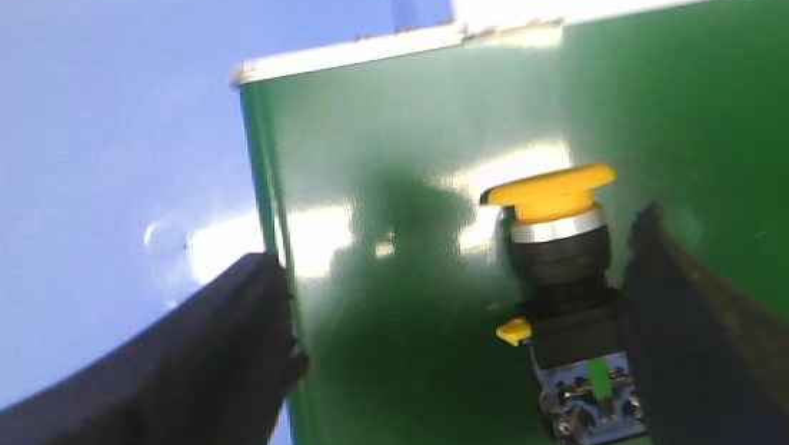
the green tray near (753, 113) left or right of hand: right
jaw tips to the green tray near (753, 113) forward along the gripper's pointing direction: 11.7 centimeters
